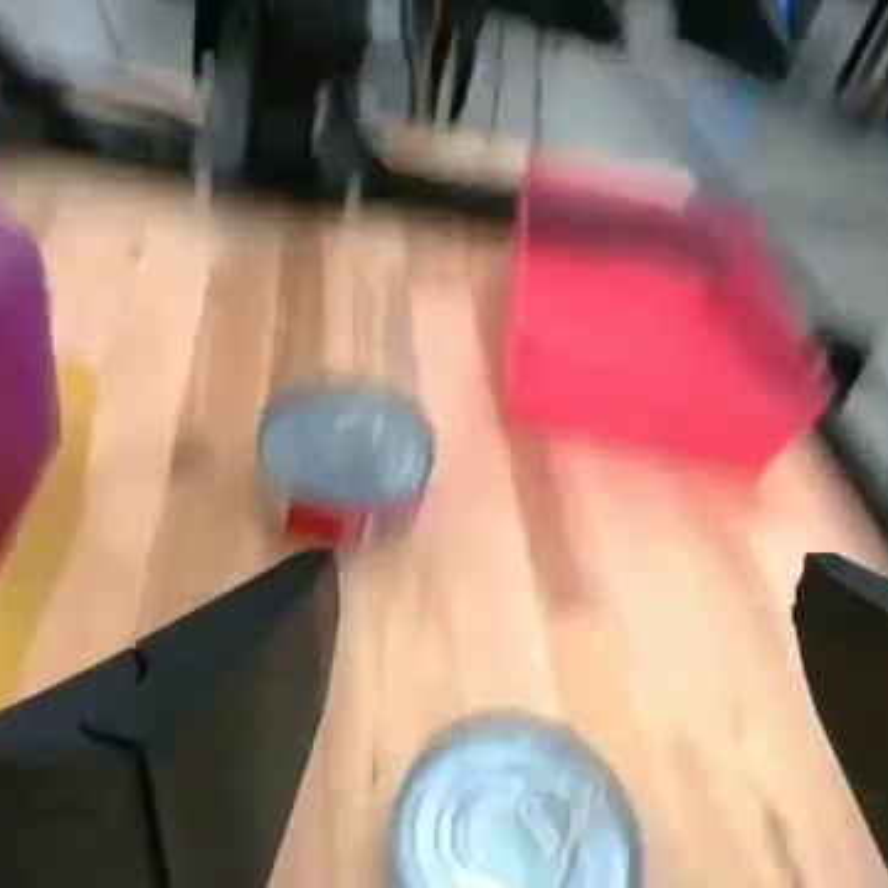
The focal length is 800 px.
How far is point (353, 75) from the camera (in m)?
0.59
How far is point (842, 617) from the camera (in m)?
0.09
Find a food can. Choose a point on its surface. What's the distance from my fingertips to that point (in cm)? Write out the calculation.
Where the fingertips would meet: at (568, 583), depth ≈ 10.9 cm
Food can: at (516, 817), depth ≈ 27.2 cm
Ahead = object depth - fingertip depth = 27.2 - 10.9 = 16.3 cm
Right of the fingertips ≈ -0.2 cm
Down from the fingertips ≈ 10.8 cm
Straight-line distance = √(ahead² + right² + down²) = √(16.3² + (-0.2)² + 10.8²) = 19.6 cm
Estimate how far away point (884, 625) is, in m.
0.09
